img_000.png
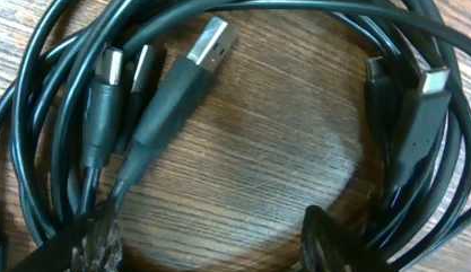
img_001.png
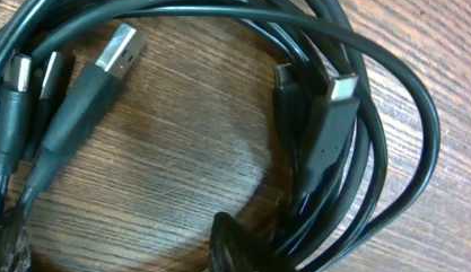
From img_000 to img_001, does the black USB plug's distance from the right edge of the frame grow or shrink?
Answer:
Grow.
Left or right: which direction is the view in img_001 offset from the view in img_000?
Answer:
Right.
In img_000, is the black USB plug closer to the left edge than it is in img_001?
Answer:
No.
